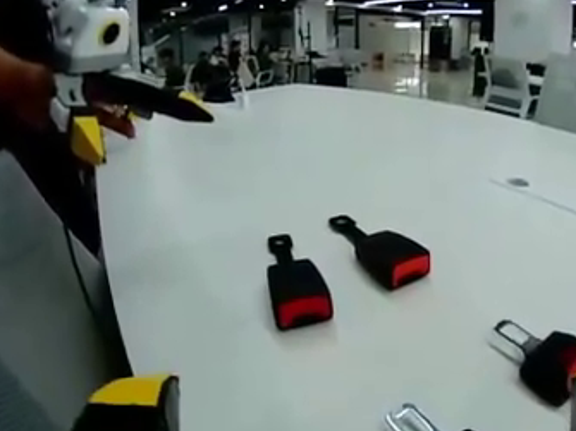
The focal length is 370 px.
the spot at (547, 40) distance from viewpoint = 133.3 inches.
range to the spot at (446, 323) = 10.8 inches.
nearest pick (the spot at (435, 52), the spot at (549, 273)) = The spot at (549, 273).
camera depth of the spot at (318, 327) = 11.5 inches.
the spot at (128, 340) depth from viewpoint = 11.7 inches.
